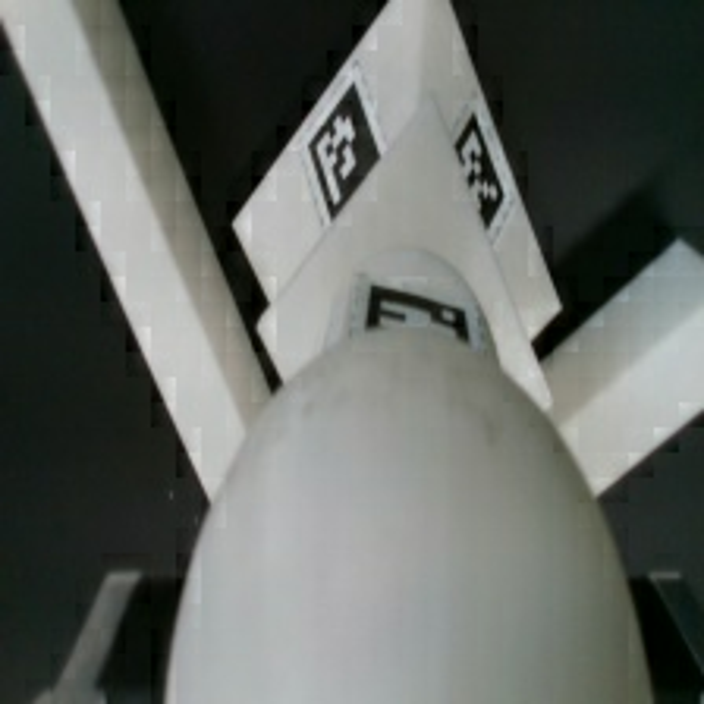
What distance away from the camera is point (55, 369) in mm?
203

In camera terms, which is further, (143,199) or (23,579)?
(23,579)

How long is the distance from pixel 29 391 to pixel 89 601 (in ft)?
0.196

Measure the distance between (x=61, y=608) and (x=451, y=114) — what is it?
0.683 feet

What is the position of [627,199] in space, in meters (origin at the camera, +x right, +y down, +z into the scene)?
(0.099, -0.030, 0.182)

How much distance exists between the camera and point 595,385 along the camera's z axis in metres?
0.164

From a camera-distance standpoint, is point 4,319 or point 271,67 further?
point 4,319

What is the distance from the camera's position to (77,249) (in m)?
0.193

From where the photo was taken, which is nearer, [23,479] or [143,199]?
[143,199]

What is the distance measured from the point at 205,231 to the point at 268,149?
29 millimetres

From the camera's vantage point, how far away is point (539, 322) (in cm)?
18.2

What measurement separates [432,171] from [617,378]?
0.279 feet

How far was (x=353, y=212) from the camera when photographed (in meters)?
0.123

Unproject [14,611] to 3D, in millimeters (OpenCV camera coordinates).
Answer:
(-157, 68, 227)

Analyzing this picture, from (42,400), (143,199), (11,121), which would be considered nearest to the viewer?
(143,199)

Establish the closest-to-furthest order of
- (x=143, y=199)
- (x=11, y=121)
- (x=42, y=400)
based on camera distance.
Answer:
(x=143, y=199) < (x=11, y=121) < (x=42, y=400)

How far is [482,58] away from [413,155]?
0.069 m

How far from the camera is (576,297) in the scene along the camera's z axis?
19.0 cm

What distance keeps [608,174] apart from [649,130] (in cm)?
1.6

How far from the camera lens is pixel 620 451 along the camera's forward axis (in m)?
0.166

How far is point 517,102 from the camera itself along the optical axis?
0.176 meters

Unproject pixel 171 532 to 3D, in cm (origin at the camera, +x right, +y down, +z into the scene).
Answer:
(-8.1, 4.6, 21.7)

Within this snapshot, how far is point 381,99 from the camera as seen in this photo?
6.39 inches
